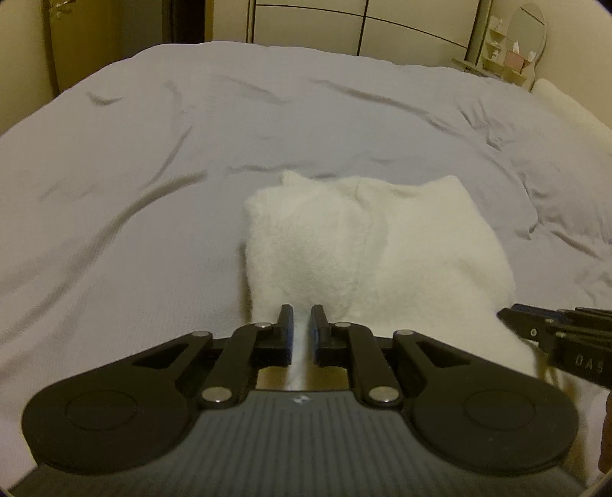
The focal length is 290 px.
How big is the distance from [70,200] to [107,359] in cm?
21.4

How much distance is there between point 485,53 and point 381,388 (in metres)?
2.140

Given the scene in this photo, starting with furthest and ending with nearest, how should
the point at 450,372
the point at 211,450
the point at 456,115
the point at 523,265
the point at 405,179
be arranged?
the point at 456,115, the point at 405,179, the point at 523,265, the point at 450,372, the point at 211,450

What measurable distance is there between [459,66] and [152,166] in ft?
6.582

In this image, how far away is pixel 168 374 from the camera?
0.209ft

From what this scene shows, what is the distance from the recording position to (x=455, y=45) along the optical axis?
1.362 m

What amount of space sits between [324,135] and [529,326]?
1.167 ft

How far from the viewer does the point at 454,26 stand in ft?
4.106

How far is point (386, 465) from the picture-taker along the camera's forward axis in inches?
1.54

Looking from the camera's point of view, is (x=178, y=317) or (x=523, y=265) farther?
(x=523, y=265)

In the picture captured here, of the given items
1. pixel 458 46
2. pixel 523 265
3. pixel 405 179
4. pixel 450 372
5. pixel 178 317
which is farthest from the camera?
pixel 458 46

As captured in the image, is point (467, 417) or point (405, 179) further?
point (405, 179)

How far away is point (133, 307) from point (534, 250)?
45.1 centimetres

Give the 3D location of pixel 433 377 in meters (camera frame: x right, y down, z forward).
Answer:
(0.034, 0.034, 0.063)

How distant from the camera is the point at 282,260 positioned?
0.170 m

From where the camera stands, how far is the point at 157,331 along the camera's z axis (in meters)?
0.176

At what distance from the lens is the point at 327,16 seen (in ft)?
4.409

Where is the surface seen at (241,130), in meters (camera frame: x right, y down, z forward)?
(-0.089, -0.169, 0.379)

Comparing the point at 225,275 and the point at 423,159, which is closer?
the point at 225,275

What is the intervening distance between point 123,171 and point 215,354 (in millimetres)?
309

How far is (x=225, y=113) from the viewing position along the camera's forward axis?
0.409m

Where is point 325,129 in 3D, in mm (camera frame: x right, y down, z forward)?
(35, -180, 407)

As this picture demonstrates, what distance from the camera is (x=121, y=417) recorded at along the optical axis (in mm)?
45
